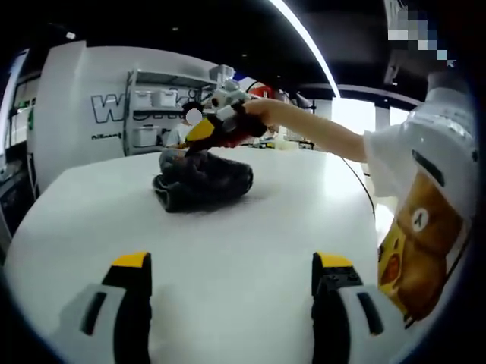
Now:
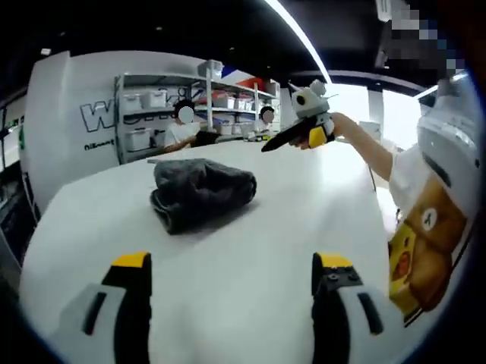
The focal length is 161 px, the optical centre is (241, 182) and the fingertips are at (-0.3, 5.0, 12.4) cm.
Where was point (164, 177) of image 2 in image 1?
[168, 162]
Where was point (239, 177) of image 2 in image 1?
[237, 166]
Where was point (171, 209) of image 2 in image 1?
[171, 188]
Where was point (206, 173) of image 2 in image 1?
[207, 158]
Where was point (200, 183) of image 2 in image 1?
[201, 166]
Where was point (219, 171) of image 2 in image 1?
[219, 158]
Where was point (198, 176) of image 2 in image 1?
[200, 160]
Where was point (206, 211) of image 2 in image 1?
[206, 196]
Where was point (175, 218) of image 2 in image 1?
[175, 197]
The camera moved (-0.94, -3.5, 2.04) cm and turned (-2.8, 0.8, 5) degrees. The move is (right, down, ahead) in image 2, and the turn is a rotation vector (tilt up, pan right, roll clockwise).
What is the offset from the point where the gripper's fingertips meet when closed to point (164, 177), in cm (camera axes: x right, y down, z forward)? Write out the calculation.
Match in image 1: (168, 162)
Lens distortion: small
Without the rotation = (168, 162) rotated by (2.8, -0.8, -5) degrees = (163, 160)
Shift in y = 160 − 177 = -17 px
Pixels from centre = 160 − 182 = -22 px
Depth = (focal length × move down − pixels from centre × move ahead) / shift = (161 × (-3.5) − (-22) × 2.04) / (-17) = (-563.5 − (-44.88)) / (-17) = -518.62 / (-17) = 30.5 cm
Right of the camera ≈ -15.9 cm
Down from the camera ≈ -1.0 cm
From the fingertips = (right, down, depth) − fingertips = (-15.9, -1.0, 30.5) − (-0.3, 5.0, 12.4) = (-15.6, -6.0, 18.1) cm
Between the fingers? no
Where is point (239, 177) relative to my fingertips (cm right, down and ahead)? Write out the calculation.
Match in image 1: (237, 166)
Lens distortion: small
Without the rotation = (237, 166) rotated by (2.8, -0.8, -5) degrees = (233, 159)
Shift in y = 159 − 177 = -18 px
Pixels from centre = 159 − 182 = -23 px
Depth = (focal length × move down − pixels from centre × move ahead) / shift = (161 × (-3.5) − (-23) × 2.04) / (-18) = (-563.5 − (-46.92)) / (-18) = -516.58 / (-18) = 28.7 cm
Right of the camera = (x − centre x) × depth / focal length = (239 − 241) × 28.7 / 161 = -0.4 cm
Down from the camera = (y − centre y) × depth / focal length = (177 − 182) × 28.7 / 161 = -0.9 cm
From the fingertips = (right, down, depth) − fingertips = (-0.4, -0.9, 28.7) − (-0.3, 5.0, 12.4) = (-0.1, -5.9, 16.3) cm
Between the fingers? no
